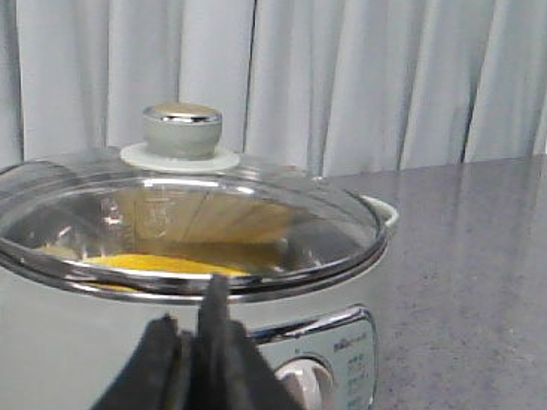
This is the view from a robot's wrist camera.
[request] Would you say the knob @ (182, 128) lies more than 20 centimetres from where the camera is? Format: JSON
[reply] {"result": true}
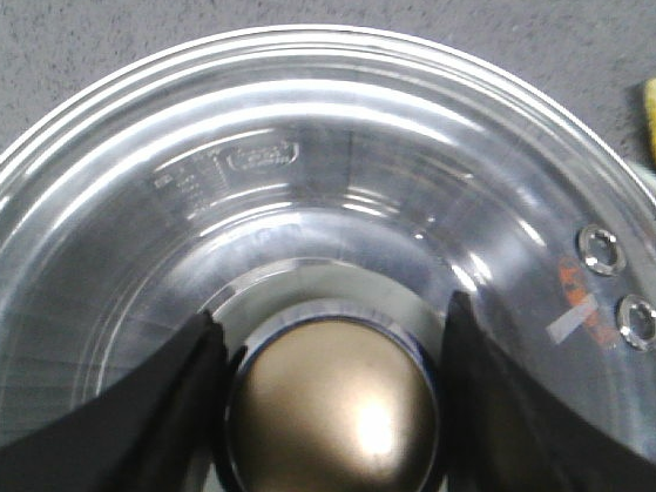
[request] Would you say pixel (140, 197) lies more than 9.9 centimetres from where the camera is? Format: JSON
[reply] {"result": true}
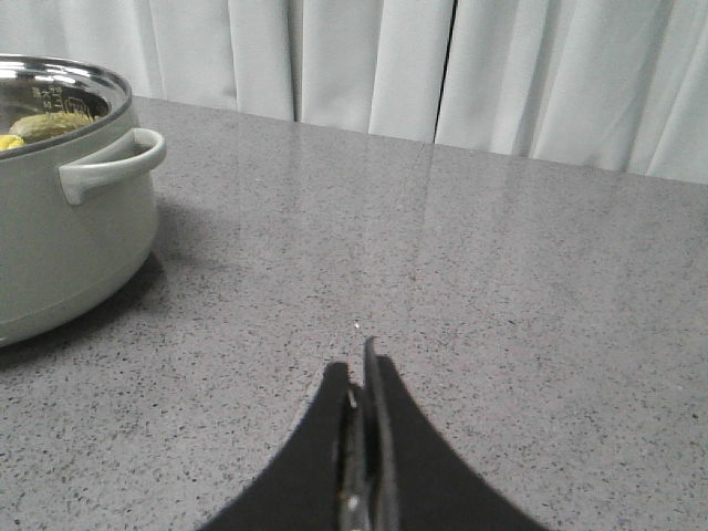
[request] Would you say pixel (131, 157) lies more than 50 centimetres from where the camera is? Format: JSON
[reply] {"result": false}
